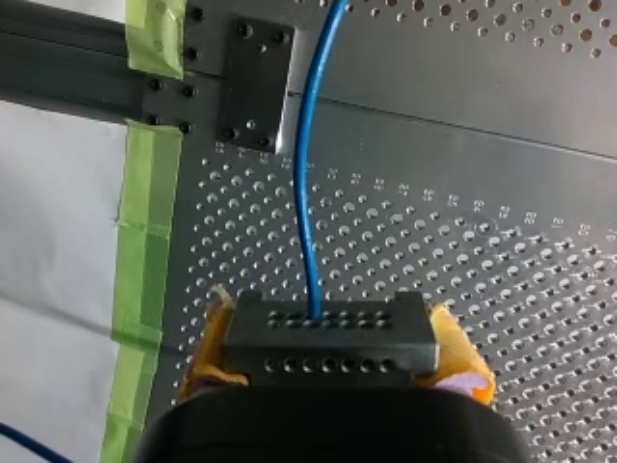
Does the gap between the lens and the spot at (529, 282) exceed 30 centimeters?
Yes.

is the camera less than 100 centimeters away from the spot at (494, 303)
Yes.

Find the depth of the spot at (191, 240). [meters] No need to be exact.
Approximately 0.52 meters.

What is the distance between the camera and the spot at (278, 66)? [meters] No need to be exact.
Approximately 0.46 meters.

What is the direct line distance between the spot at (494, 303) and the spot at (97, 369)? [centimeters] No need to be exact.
Approximately 39 centimeters.

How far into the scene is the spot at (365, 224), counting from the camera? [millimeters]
Approximately 481 millimeters.

